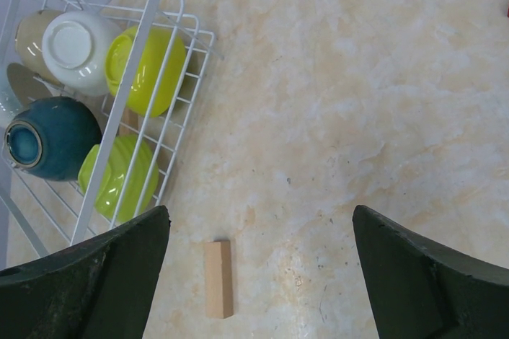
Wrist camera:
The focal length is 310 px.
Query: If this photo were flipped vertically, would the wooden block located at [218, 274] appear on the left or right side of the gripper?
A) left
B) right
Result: A
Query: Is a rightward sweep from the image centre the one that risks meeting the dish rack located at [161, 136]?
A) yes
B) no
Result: B
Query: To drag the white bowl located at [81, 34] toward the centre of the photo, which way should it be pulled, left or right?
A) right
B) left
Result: A
